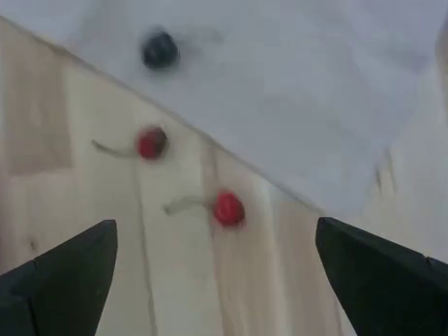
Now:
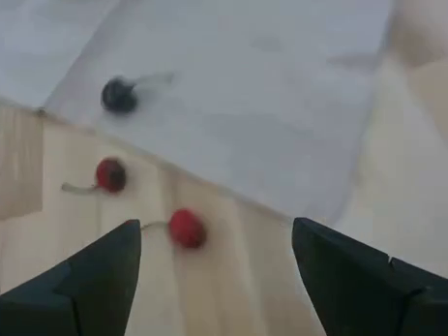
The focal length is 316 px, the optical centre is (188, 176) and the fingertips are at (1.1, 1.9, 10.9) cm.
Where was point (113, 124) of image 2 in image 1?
[149, 80]
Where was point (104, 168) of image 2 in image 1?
[147, 137]
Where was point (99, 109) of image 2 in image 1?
[133, 59]
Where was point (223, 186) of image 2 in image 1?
[259, 168]
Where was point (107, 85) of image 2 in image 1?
[152, 38]
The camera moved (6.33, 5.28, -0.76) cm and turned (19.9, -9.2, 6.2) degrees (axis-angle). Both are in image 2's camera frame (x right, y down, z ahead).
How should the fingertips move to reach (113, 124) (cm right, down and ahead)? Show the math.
Match in image 1: (149, 80)
Lens distortion: small
Corrected for the turn = (149, 80) rotated by (-19.9, 9.2, -6.2) degrees = (197, 195)
Parallax in x = 197 - 113 = 84 px
Pixels from centre = 197 - 188 = 9 px
Depth = (focal length * move right - pixels from centre * move ahead) / parallax = (316 * 6.33 - 9 * (-0.76)) / 84 = (2000.28 - (-6.84)) / 84 = 2007.12 / 84 = 23.9 cm
Right of the camera = (x - centre x) * depth / focal length = (113 - 188) * 23.9 / 316 = -5.7 cm
Down from the camera = (y - centre y) * depth / focal length = (124 - 176) * 23.9 / 316 = -3.9 cm
Offset = (right, down, depth) - fingertips = (-5.7, -3.9, 23.9) - (1.1, 1.9, 10.9) = (-6.8, -5.8, 13.0) cm
Between the fingers? no
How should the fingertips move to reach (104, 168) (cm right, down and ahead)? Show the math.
Match in image 1: (147, 137)
Lens distortion: small
Corrected for the turn = (147, 137) rotated by (-19.9, 9.2, -6.2) degrees = (200, 250)
Parallax in x = 200 - 104 = 96 px
Pixels from centre = 200 - 188 = 12 px
Depth = (focal length * move right - pixels from centre * move ahead) / parallax = (316 * 6.33 - 12 * (-0.76)) / 96 = (2000.28 - (-9.12)) / 96 = 2009.4 / 96 = 20.9 cm
Right of the camera = (x - centre x) * depth / focal length = (104 - 188) * 20.9 / 316 = -5.6 cm
Down from the camera = (y - centre y) * depth / focal length = (168 - 176) * 20.9 / 316 = -0.5 cm
Offset = (right, down, depth) - fingertips = (-5.6, -0.5, 20.9) - (1.1, 1.9, 10.9) = (-6.7, -2.4, 10.0) cm
Between the fingers? no
